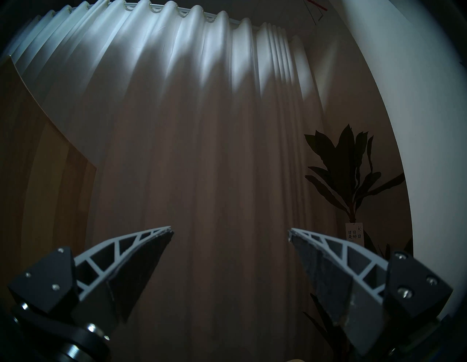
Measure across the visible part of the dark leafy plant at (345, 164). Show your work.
Real size ≈ 37.5 cm
Endpoints: (316, 189), (372, 142)
Size in the image = √((372 − 316)² + (189 − 142)²) = 73 px
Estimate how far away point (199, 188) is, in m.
0.91
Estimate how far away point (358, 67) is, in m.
1.13
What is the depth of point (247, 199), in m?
0.94
